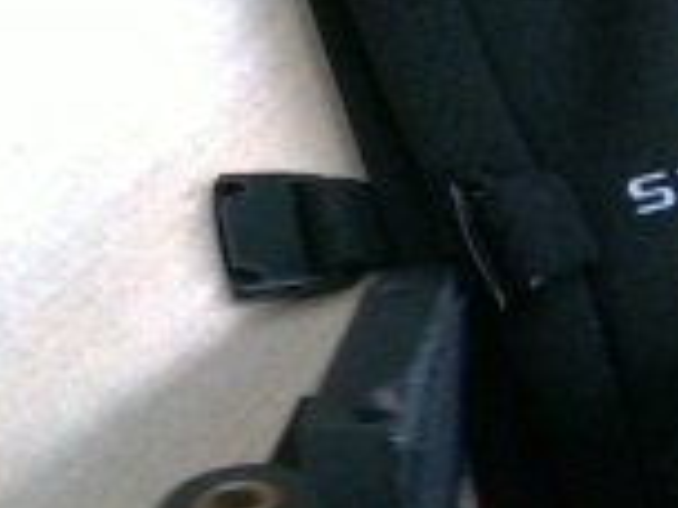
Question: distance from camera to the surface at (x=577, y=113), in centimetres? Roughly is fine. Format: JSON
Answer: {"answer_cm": 10}

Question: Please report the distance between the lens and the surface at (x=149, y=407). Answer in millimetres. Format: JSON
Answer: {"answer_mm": 105}

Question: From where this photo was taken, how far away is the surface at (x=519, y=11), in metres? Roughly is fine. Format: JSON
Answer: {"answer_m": 0.10}

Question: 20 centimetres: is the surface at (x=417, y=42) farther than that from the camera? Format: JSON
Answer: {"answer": false}

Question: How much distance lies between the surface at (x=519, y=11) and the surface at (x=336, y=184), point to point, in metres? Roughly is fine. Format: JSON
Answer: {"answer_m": 0.03}

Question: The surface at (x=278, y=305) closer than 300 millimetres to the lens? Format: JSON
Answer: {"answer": true}

